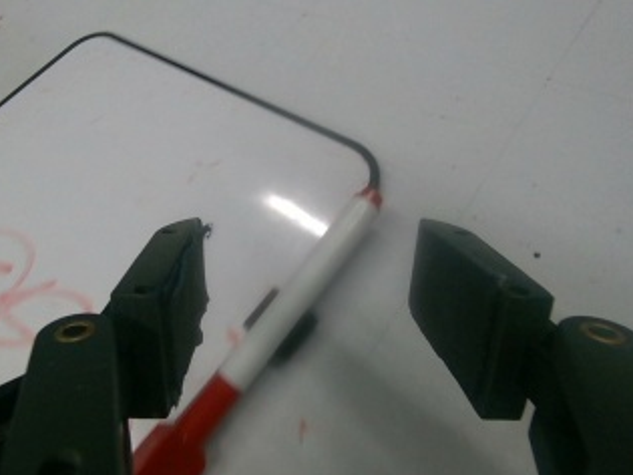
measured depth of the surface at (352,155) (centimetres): 17
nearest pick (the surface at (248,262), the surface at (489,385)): surface at (489,385)
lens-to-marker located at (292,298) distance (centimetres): 14
